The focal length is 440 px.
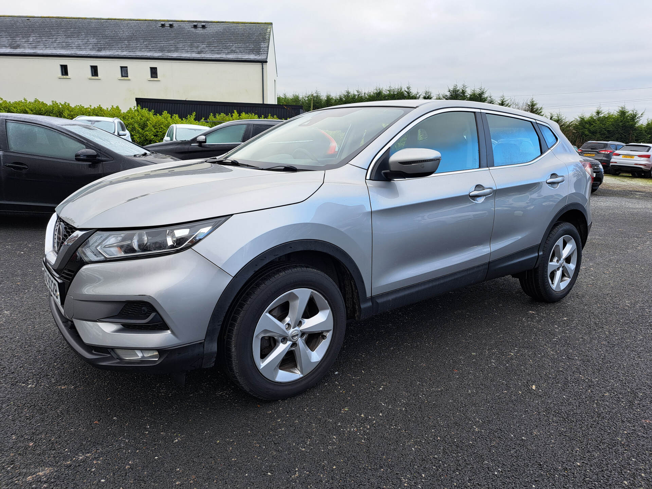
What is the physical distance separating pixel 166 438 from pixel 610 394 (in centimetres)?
242

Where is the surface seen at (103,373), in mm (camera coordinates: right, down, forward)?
(-1305, 752, 2578)

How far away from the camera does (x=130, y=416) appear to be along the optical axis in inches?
86.7

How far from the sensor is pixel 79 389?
94.6 inches

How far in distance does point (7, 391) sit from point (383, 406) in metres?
2.01

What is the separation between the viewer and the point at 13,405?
224cm

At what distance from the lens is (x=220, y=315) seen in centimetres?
202

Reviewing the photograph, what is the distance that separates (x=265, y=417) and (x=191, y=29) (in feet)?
138

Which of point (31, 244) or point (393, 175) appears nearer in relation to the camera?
point (393, 175)

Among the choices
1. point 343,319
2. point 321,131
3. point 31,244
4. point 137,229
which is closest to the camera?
point 137,229

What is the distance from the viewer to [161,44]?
36062mm

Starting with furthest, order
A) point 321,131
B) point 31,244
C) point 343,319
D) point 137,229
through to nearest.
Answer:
point 31,244
point 321,131
point 343,319
point 137,229

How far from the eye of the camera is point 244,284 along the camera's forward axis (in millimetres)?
2078

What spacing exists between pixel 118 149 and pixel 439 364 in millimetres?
5412

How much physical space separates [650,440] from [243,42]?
3858 centimetres

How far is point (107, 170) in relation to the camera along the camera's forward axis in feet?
19.2

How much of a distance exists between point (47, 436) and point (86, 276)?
777 millimetres

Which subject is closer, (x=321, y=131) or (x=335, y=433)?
(x=335, y=433)

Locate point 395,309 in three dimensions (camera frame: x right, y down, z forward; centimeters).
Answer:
(59, 55, 371)

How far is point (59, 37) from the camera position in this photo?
122 feet

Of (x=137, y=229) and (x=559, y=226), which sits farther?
(x=559, y=226)

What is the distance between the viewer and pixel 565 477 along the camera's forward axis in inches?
73.9

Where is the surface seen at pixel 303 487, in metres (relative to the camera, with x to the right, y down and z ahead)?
(-0.09, 0.99, 1.80)
